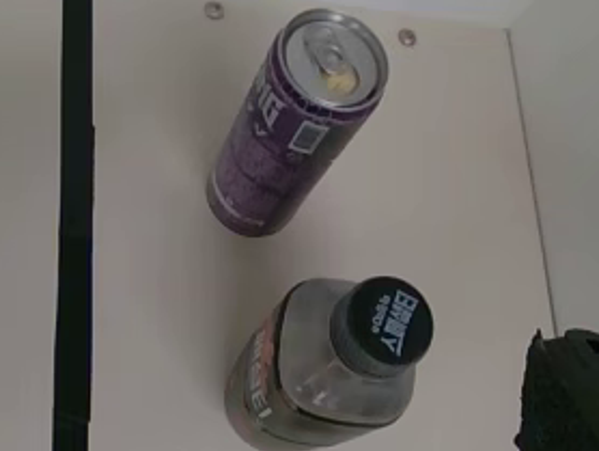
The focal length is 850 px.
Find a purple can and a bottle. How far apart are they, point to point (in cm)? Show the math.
Purple can: at (324, 72), depth ≈ 38.9 cm
Bottle: at (324, 374), depth ≈ 36.1 cm
Offset in the image plane ≈ 13.6 cm
Depth offset = 38.9 - 36.1 = 2.8 cm
Distance = sqrt(offset in the image plane^2 + depth offset^2) = sqrt(13.6^2 + 2.8^2) = 13.9 cm
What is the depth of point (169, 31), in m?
0.55
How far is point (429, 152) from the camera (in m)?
0.58
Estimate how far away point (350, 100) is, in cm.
39.0
